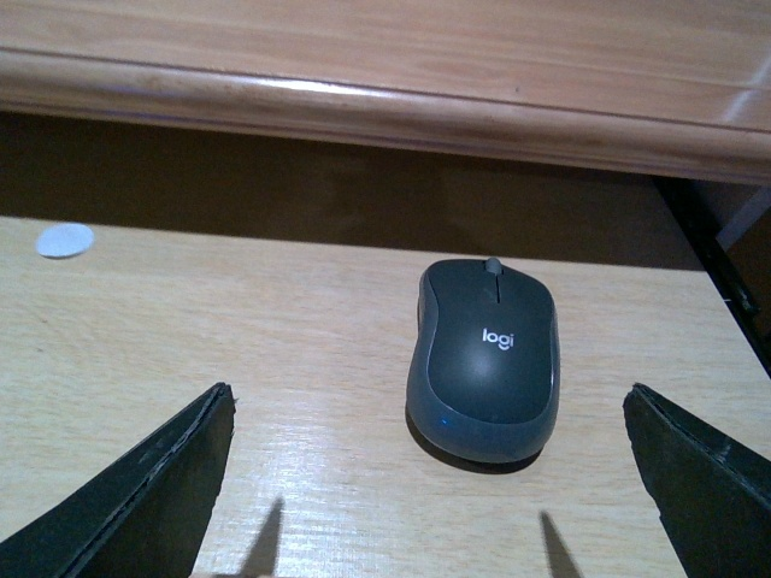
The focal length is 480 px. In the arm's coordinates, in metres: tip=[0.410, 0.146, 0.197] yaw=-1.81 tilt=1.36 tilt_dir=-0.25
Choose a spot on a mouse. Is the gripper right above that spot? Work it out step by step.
Mouse: at (483, 382)
Where the gripper would land: (391, 542)
Gap right in the picture ≈ 0.028 m
Gap up in the picture ≈ 0.041 m
Picture right, in the arm's axes = (cos(yaw), sin(yaw)) = (cos(-1.81), sin(-1.81)) = (-0.237, -0.972)
Picture up, in the arm's axes = (-sin(yaw), cos(yaw)) = (0.972, -0.237)
Move = gap right · picture right + gap up · picture up = 0.028 · (-0.237, -0.972) + 0.041 · (0.972, -0.237) = (0.033, -0.037) m
Target = tip + move = (0.410, 0.146) + (0.033, -0.037) = (0.443, 0.109) m
Distance to move = √(0.033² + (-0.037)²) = 0.050 m
Lined up (within 0.02 m)? 0.050 ≥ 0.02, so no
